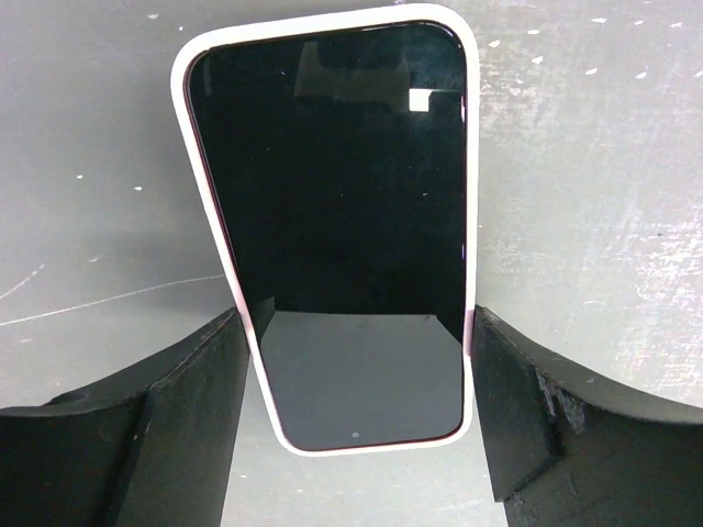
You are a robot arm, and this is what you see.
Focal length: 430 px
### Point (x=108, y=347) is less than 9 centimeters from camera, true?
No.

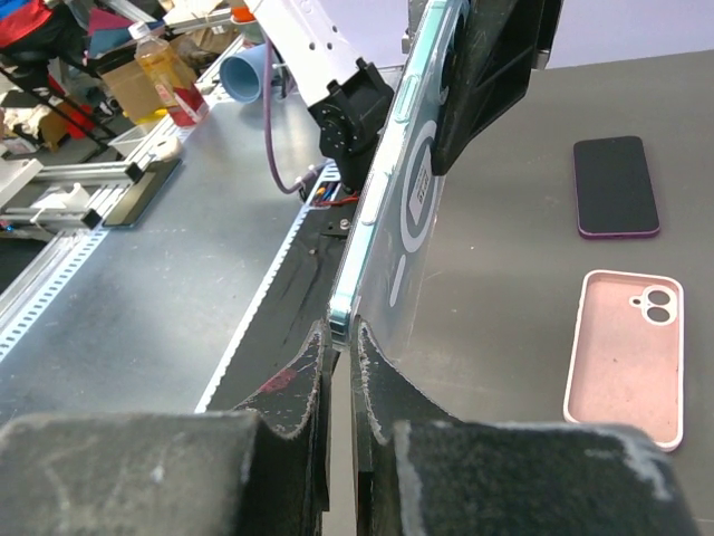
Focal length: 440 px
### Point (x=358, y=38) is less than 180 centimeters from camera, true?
Yes.

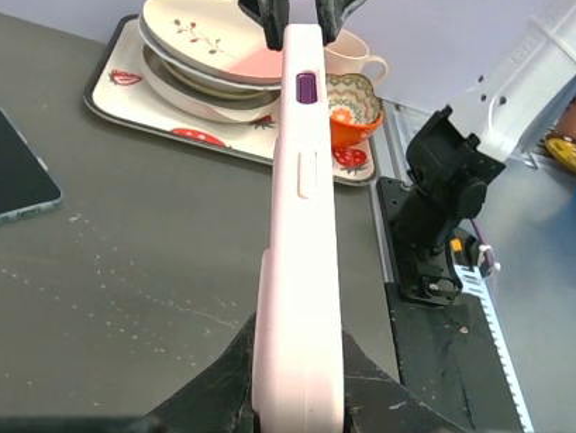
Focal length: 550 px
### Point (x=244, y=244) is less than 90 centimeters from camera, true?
Yes.

